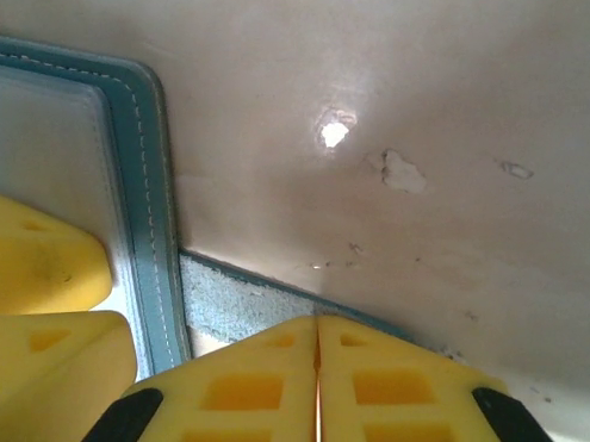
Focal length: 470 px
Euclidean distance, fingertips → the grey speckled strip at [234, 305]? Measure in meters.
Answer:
about 0.021 m
